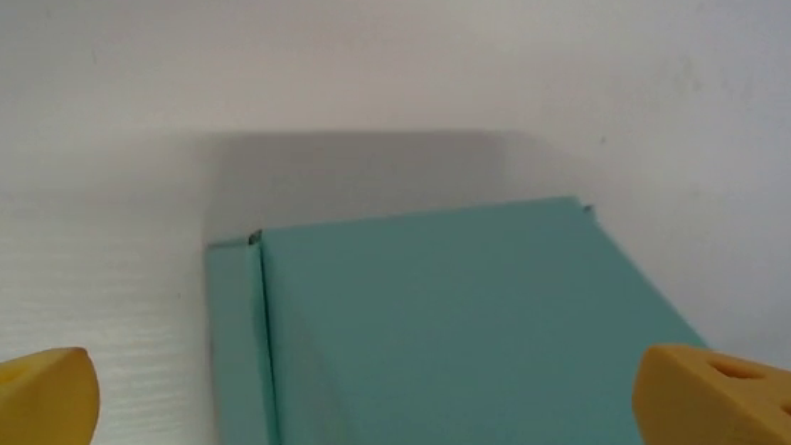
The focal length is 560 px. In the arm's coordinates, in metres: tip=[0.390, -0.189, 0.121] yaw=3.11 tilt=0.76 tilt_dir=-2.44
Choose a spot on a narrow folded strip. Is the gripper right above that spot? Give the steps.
Narrow folded strip: pixel (241, 376)
Where the gripper would land: (173, 280)
Error right in the picture ≈ 0.021 m
Error up in the picture ≈ -0.033 m
Picture right, in the arm's axes = (cos(yaw), sin(yaw)) = (cos(3.11), sin(3.11)) = (-1.000, 0.032)
Picture up, in the arm's axes = (-sin(yaw), cos(yaw)) = (-0.032, -1.000)
Move = error right · picture right + error up · picture up = 0.021 · (-1.000, 0.032) + (-0.033) · (-0.032, -1.000) = (-0.020, 0.034) m
Goal = tip + move = (0.390, -0.189) + (-0.020, 0.034) = (0.370, -0.155) m
Distance to move = √((-0.020)² + 0.034²) = 0.039 m
Lined up (within 0.02 m)? 0.039 ≥ 0.02, so no
